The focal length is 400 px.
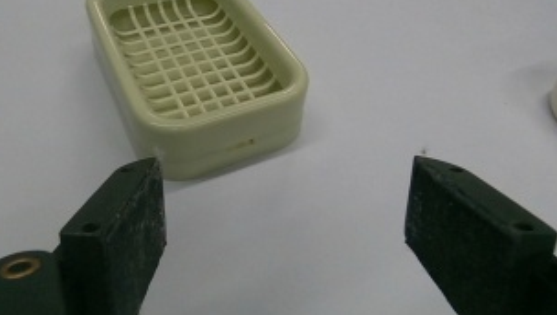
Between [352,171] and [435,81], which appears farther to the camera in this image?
[435,81]

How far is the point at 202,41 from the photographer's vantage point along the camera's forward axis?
22.2 cm

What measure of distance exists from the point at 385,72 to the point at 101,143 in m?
0.172

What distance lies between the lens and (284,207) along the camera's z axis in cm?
18.1

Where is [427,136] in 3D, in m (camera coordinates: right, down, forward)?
(0.081, -0.011, 0.224)

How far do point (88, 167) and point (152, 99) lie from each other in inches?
1.73

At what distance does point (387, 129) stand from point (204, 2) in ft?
0.441

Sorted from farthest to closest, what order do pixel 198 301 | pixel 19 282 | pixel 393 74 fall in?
pixel 393 74 > pixel 198 301 > pixel 19 282

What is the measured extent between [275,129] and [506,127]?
0.139 m

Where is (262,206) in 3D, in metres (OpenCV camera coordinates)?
(-0.007, 0.022, 0.181)

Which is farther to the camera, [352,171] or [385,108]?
[385,108]

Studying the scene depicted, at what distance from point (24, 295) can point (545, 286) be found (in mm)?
85

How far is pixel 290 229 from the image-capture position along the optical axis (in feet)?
0.575

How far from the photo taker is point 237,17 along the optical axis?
8.88 inches

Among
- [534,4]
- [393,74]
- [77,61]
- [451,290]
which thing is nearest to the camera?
[451,290]

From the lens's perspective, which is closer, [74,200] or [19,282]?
[19,282]

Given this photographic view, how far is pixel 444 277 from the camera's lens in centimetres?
9.0

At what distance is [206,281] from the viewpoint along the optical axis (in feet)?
0.509

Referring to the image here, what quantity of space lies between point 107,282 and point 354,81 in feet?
0.669

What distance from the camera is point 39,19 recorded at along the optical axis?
241mm

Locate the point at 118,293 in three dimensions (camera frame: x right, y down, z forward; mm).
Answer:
(-30, 25, 71)

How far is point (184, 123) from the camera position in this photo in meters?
0.162

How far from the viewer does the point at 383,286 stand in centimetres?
16.5
